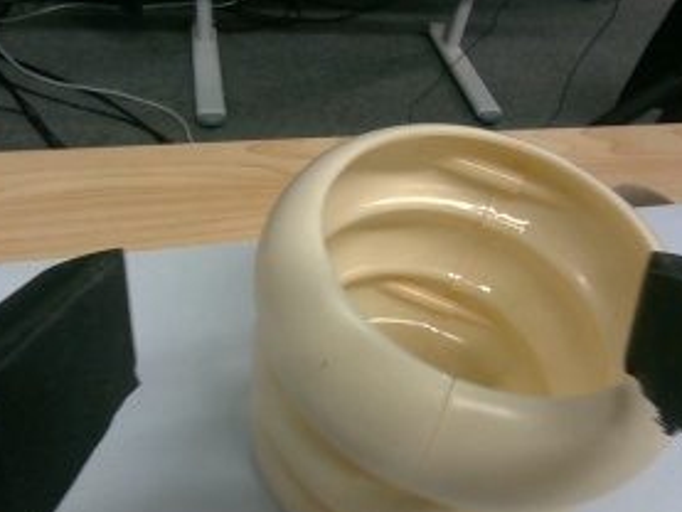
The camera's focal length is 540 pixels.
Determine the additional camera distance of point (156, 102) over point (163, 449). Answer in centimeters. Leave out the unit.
120.4
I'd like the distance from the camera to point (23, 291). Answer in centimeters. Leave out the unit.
7.5
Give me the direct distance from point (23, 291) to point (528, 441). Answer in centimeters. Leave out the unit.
8.8
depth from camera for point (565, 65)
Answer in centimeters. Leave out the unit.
179.4
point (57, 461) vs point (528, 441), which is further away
point (528, 441)
